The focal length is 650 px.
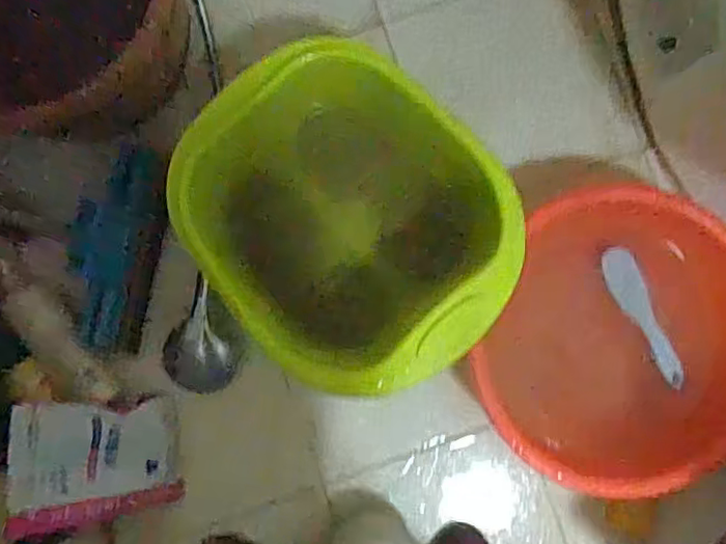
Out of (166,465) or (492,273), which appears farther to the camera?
(166,465)

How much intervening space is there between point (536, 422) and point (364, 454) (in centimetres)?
27.3

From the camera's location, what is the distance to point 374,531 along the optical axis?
92.9 cm

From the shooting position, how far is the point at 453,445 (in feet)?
3.13

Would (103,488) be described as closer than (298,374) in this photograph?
Yes

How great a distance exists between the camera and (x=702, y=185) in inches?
37.55

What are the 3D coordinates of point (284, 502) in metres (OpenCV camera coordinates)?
(-0.113, 0.333, 0.931)

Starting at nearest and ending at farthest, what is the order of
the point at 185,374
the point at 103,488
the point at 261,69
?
the point at 261,69
the point at 103,488
the point at 185,374

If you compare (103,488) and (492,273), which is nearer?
(492,273)

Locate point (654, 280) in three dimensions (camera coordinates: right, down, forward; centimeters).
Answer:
(40.4, 1.2, 89.5)

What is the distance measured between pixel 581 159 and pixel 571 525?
54.3 cm

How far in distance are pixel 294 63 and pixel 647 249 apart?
1.762 ft

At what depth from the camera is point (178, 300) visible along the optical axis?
913 mm

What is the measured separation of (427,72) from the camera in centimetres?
95.4

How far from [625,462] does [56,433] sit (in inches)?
30.40

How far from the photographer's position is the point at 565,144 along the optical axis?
0.97m

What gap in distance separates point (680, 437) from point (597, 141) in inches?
17.28

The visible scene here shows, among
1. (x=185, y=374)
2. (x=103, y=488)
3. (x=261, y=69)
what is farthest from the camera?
(x=185, y=374)

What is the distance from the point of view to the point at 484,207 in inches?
28.37

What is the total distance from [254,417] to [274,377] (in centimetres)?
6.5

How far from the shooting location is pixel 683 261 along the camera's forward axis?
0.86m

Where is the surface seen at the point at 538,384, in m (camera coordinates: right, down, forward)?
(0.269, 0.172, 0.988)

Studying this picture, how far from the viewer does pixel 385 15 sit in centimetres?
95.1
